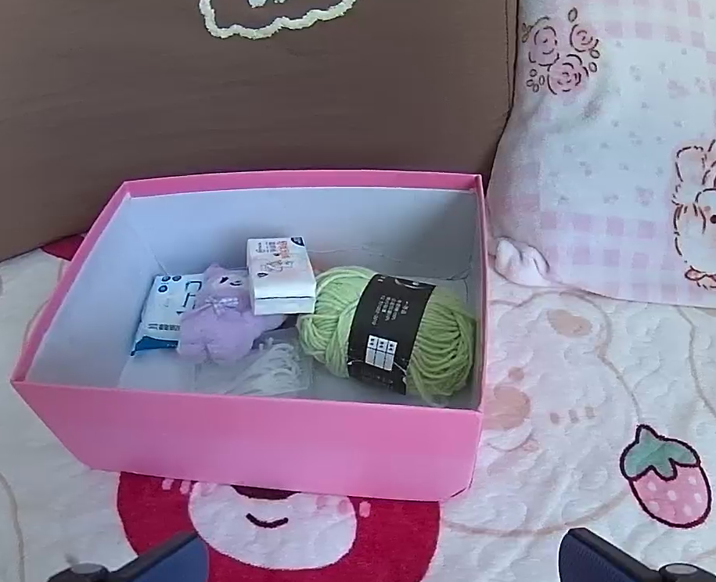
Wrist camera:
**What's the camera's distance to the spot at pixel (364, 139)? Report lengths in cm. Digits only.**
50.7

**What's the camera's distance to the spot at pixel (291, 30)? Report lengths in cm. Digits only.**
46.1

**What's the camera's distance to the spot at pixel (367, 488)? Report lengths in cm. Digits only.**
34.6

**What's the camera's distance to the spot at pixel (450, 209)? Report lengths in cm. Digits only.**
43.2

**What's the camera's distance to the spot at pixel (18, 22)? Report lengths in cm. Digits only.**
48.9

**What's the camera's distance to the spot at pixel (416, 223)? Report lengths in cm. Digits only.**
44.7

